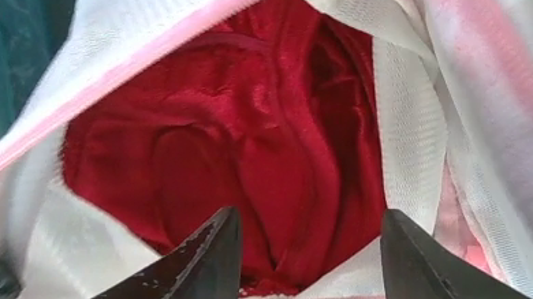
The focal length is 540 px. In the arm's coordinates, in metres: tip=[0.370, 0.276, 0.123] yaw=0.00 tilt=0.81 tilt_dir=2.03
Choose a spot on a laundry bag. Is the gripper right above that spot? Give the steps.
Laundry bag: at (313, 67)
Spot straight below the gripper: (410, 158)
Error right in the image ≈ -0.035 m
Error up in the image ≈ 0.042 m
Image right, in the arm's axes = (cos(yaw), sin(yaw)) = (cos(0.00), sin(0.00)) = (1.000, 0.000)
Image up, in the arm's axes = (-sin(yaw), cos(yaw)) = (0.000, 1.000)
Move = error right · image right + error up · image up = -0.035 · (1.000, 0.000) + 0.042 · (0.000, 1.000) = (-0.035, 0.042) m
New position = tip + move = (0.370, 0.276) + (-0.035, 0.042) = (0.335, 0.318) m
Distance to move = √((-0.035)² + 0.042²) = 0.055 m
Lined up (within 0.02 m)? 0.055 ≥ 0.02, so no
